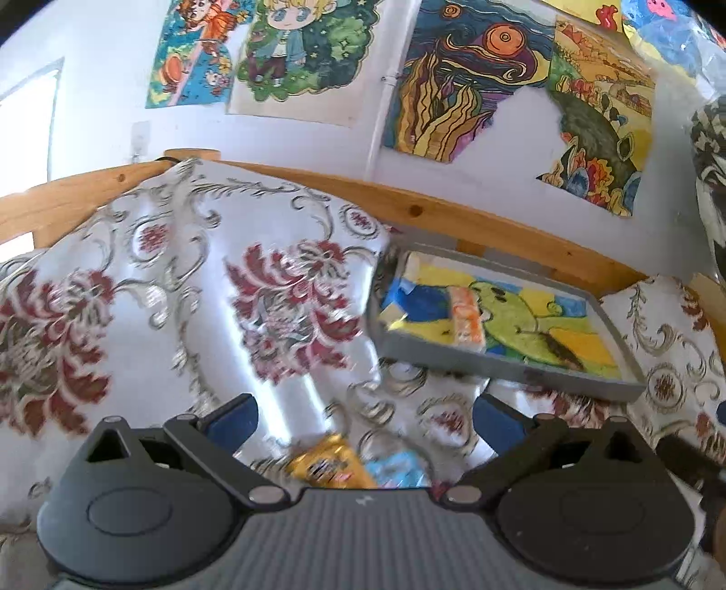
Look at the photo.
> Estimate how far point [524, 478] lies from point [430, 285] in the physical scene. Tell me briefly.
From point [430, 285] to point [524, 478] it is 17.4 inches.
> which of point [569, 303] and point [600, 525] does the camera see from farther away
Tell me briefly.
Between point [569, 303] and point [600, 525], the more distant from the lens is point [569, 303].
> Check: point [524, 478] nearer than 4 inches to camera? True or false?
true
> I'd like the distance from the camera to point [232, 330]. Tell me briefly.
The camera is separated from point [232, 330] by 11.3 inches.
